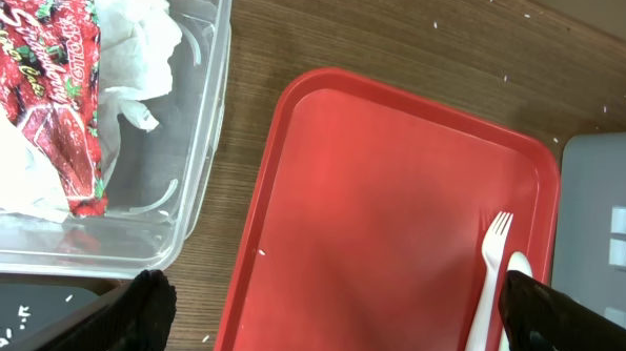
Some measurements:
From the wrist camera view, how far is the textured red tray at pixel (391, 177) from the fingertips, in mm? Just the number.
222
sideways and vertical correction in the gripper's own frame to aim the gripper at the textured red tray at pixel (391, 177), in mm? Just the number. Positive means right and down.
(50, 71)
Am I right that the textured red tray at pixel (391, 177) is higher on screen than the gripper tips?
yes
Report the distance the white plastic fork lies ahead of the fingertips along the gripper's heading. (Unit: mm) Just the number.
207
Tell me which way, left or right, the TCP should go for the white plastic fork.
right
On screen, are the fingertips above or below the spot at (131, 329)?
above
